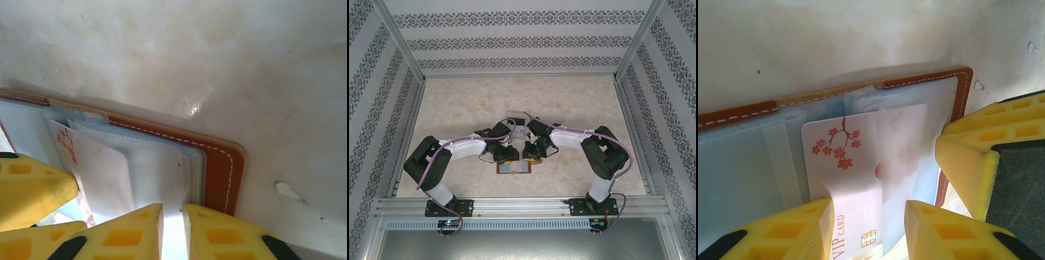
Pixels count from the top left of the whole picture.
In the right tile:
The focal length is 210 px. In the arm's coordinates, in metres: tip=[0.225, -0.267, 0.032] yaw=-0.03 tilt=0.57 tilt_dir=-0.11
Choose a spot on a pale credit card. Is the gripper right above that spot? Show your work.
Pale credit card: at (844, 178)
Spot straight below the gripper: (854, 190)
Error right in the picture ≈ -0.004 m
Error up in the picture ≈ 0.010 m
Picture right, in the arm's axes = (cos(yaw), sin(yaw)) = (cos(-0.03), sin(-0.03)) = (1.000, -0.030)
Picture up, in the arm's axes = (-sin(yaw), cos(yaw)) = (0.030, 1.000)
Move = error right · picture right + error up · picture up = -0.004 · (1.000, -0.030) + 0.010 · (0.030, 1.000) = (-0.004, 0.010) m
Goal = tip + move = (0.225, -0.267) + (-0.004, 0.010) = (0.221, -0.257) m
Length of the move = √((-0.004)² + 0.010²) = 0.011 m
Lined up (within 0.02 m)? 0.011 < 0.02, so yes
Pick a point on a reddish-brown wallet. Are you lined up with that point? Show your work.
Reddish-brown wallet: at (926, 82)
Spot straight below the gripper: (854, 190)
Error right in the picture ≈ 0.041 m
Error up in the picture ≈ 0.047 m
Picture right, in the arm's axes = (cos(yaw), sin(yaw)) = (cos(-0.03), sin(-0.03)) = (1.000, -0.030)
Picture up, in the arm's axes = (-sin(yaw), cos(yaw)) = (0.030, 1.000)
Move = error right · picture right + error up · picture up = 0.041 · (1.000, -0.030) + 0.047 · (0.030, 1.000) = (0.042, 0.046) m
Goal = tip + move = (0.225, -0.267) + (0.042, 0.046) = (0.267, -0.221) m
Length of the move = √(0.042² + 0.046²) = 0.062 m
Lined up (within 0.02 m)? 0.062 ≥ 0.02, so no
